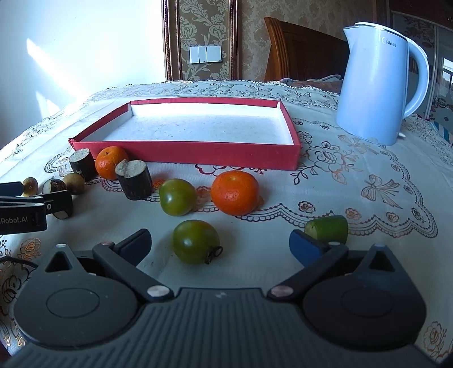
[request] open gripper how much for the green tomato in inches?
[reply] 1.3 inches
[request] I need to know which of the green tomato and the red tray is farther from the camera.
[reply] The red tray
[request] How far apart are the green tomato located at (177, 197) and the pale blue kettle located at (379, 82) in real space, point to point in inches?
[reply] 15.1 inches
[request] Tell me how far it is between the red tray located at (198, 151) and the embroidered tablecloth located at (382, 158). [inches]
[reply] 11.3 inches
